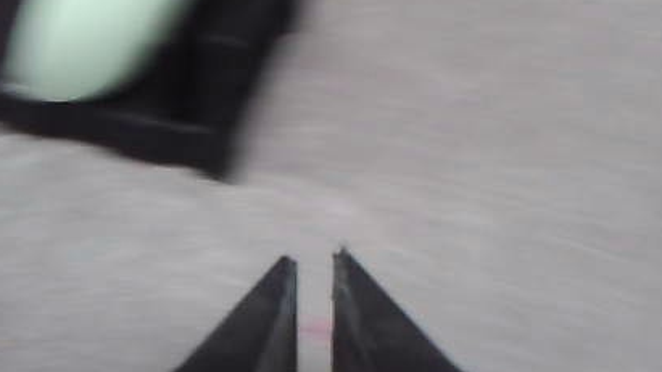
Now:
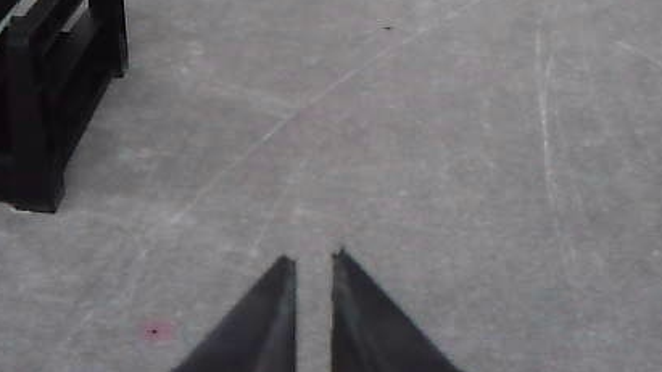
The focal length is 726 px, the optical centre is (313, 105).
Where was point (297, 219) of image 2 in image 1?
[455, 220]
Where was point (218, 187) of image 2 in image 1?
[380, 173]
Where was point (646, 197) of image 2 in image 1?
out of view
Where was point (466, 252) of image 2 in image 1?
[627, 281]
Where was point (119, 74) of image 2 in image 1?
[297, 31]
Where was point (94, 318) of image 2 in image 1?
hidden
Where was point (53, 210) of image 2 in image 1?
[229, 180]
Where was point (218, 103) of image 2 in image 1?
[385, 73]
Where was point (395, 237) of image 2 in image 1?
[554, 254]
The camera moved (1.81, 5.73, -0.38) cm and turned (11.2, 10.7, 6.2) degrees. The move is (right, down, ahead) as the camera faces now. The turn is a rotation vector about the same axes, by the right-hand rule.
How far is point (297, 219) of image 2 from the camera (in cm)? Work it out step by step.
In image 1: (455, 220)
Lens distortion: small
Corrected for the turn = (455, 220) rotated by (-11.2, -10.7, -6.2) degrees = (341, 359)
Shift in y = 359 - 219 = 140 px
Pixels from centre = 359 - 105 = 254 px
Depth = (focal length * move down - pixels from centre * move ahead) / shift = (726 * 5.73 - 254 * (-0.38)) / 140 = (4159.98 - (-96.52)) / 140 = 4256.5 / 140 = 30.4 cm
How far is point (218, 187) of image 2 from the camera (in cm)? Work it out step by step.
In image 1: (380, 173)
Lens distortion: small
Corrected for the turn = (380, 173) rotated by (-11.2, -10.7, -6.2) degrees = (259, 320)
Shift in y = 320 - 187 = 133 px
Pixels from centre = 320 - 105 = 215 px
Depth = (focal length * move down - pixels from centre * move ahead) / shift = (726 * 5.73 - 215 * (-0.38)) / 133 = (4159.98 - (-81.7)) / 133 = 4241.68 / 133 = 31.9 cm
